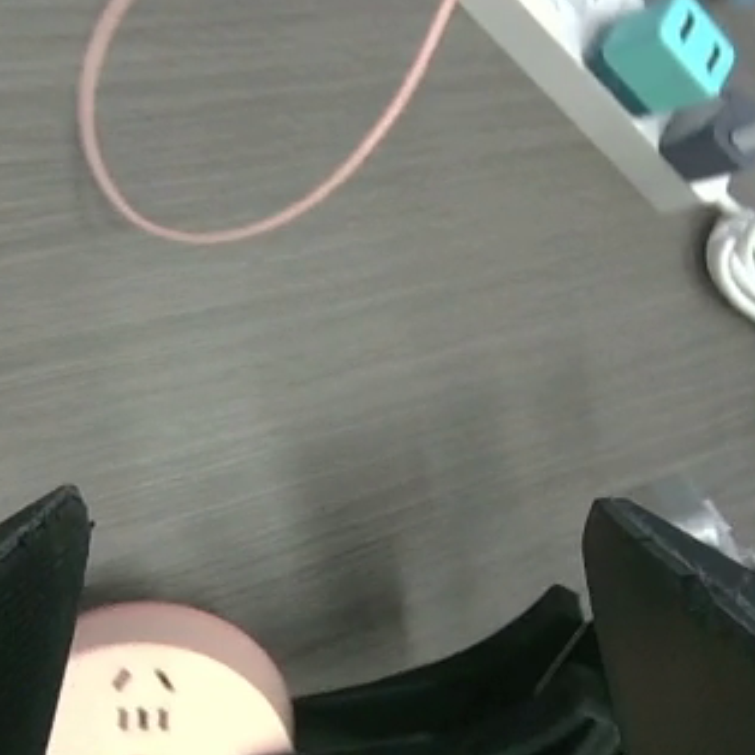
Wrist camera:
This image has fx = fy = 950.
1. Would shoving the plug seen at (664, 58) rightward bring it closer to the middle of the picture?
No.
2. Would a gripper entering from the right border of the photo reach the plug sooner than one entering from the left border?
Yes.
